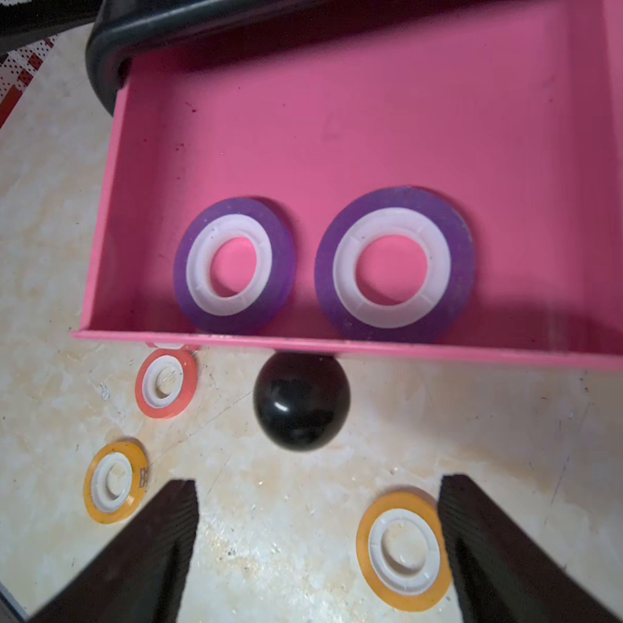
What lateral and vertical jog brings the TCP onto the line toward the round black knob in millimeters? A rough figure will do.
4 left / 20 up
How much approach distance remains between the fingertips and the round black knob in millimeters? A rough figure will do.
23
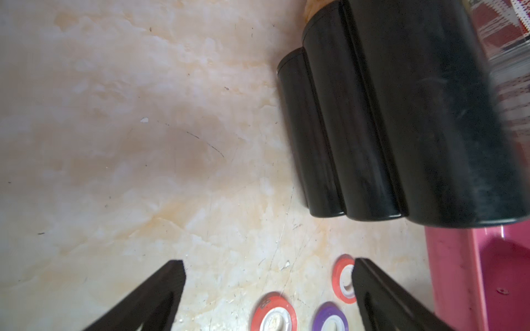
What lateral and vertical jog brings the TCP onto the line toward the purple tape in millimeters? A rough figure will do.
81 right / 180 down
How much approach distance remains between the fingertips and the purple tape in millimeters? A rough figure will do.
67
